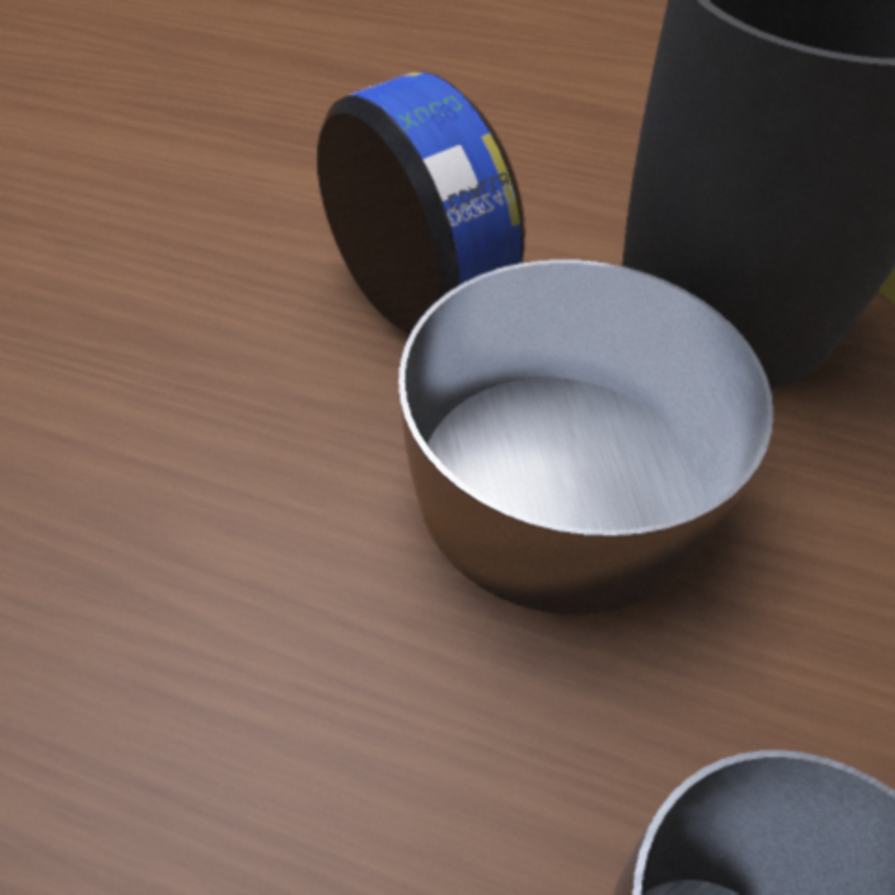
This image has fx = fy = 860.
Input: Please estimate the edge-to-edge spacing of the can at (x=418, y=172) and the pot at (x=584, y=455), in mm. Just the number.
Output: 6
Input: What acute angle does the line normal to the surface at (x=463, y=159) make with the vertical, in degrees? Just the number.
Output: 36
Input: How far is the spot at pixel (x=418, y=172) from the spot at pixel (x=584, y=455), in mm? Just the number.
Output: 104
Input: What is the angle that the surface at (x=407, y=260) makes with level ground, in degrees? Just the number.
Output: 90
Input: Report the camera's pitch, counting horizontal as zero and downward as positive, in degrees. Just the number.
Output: 52
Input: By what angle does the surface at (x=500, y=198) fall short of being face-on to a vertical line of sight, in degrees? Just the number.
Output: 57
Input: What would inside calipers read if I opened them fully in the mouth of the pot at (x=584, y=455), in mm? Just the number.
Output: 100
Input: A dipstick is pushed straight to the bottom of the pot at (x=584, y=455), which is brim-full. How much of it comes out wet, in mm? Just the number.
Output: 48
